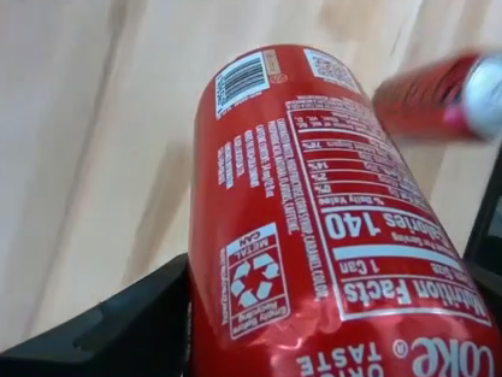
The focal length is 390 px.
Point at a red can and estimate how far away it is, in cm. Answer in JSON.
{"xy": [344, 330], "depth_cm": 6.0}
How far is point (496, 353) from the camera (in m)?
0.069
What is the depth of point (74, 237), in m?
0.306
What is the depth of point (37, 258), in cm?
30.1
